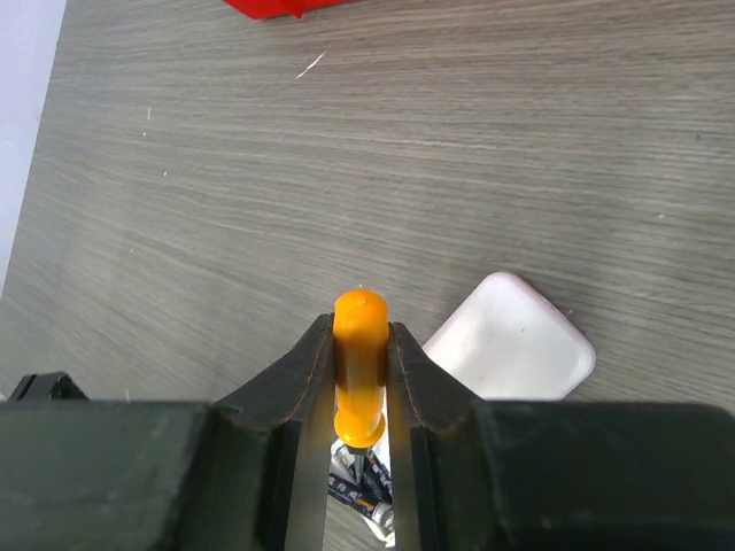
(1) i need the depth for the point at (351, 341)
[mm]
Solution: around 123 millimeters
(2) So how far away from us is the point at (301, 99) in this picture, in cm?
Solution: around 28.2 centimeters
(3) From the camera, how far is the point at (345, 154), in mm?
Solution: around 258 millimeters
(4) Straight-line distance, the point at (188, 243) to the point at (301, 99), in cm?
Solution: around 13.6 centimeters
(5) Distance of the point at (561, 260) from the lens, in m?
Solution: around 0.187 meters
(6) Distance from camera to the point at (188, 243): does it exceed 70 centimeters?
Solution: no
